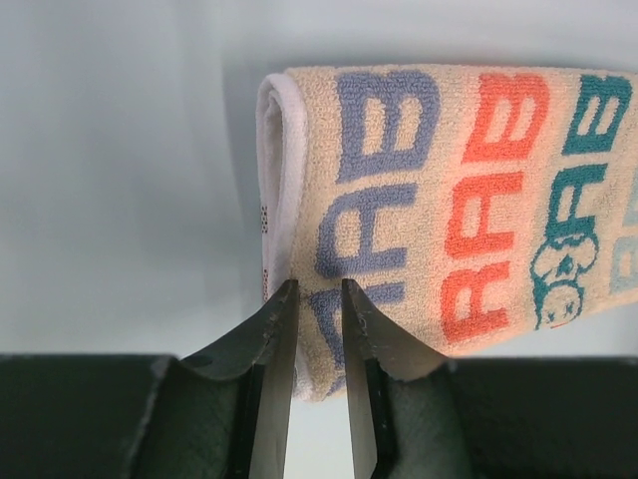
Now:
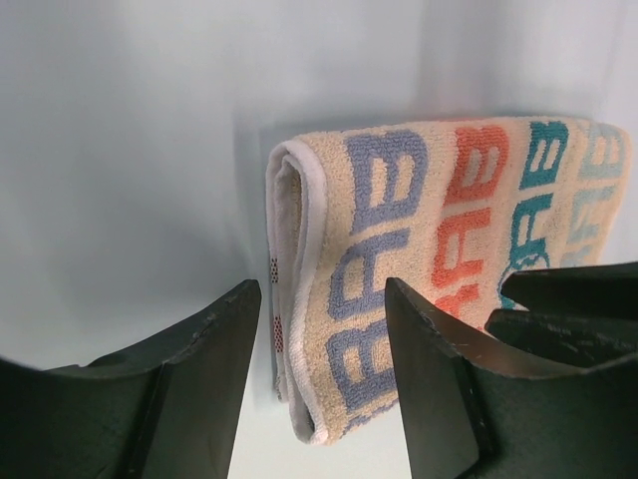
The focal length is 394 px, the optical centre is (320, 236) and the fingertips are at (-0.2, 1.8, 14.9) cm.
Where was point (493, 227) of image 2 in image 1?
[526, 195]
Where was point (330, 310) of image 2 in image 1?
[318, 265]
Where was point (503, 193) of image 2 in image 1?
[541, 156]
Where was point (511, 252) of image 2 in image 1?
[548, 228]
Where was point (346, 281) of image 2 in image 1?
[338, 235]
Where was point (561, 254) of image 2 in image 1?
[615, 238]
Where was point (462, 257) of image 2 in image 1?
[486, 227]
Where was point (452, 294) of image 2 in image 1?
[473, 269]
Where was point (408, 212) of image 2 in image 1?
[413, 164]
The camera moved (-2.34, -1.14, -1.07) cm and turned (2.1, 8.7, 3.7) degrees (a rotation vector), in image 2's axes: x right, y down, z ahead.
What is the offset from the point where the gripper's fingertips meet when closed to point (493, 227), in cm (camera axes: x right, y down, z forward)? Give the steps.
Match in image 1: (526, 195)
Lens distortion: small
Corrected for the turn = (526, 195) rotated by (-2.1, -8.7, -3.7) degrees = (452, 201)
Shift in x = 452 − 493 = -41 px
Pixels from centre = 452 − 320 = 132 px
Depth = (focal length × move right − pixels from centre × move ahead) / shift = (394 × (-2.34) − 132 × (-1.07)) / (-41) = (-921.96 − (-141.24)) / (-41) = -780.72 / (-41) = 19.0 cm
Right of the camera ≈ 8.5 cm
Down from the camera ≈ -0.4 cm
From the fingertips = (right, down, depth) − fingertips = (8.5, -0.4, 19.0) − (-0.2, 1.8, 14.9) = (8.7, -2.2, 4.1) cm
Between the fingers? no
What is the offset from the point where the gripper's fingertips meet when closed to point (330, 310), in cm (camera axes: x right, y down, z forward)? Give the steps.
Match in image 1: (318, 265)
Lens distortion: small
Corrected for the turn = (318, 265) rotated by (-2.1, -8.7, -3.7) degrees = (260, 282)
Shift in x = 260 − 330 = -70 px
Pixels from centre = 260 − 320 = -60 px
Depth = (focal length × move right − pixels from centre × move ahead) / shift = (394 × (-2.34) − (-60) × (-1.07)) / (-70) = (-921.96 − 64.2) / (-70) = -986.16 / (-70) = 14.1 cm
Right of the camera = (x − centre x) × depth / focal length = (330 − 320) × 14.1 / 394 = 0.4 cm
Down from the camera = (y − centre y) × depth / focal length = (310 − 236) × 14.1 / 394 = 2.6 cm
From the fingertips = (right, down, depth) − fingertips = (0.4, 2.6, 14.1) − (-0.2, 1.8, 14.9) = (0.6, 0.8, -0.8) cm
Between the fingers? yes
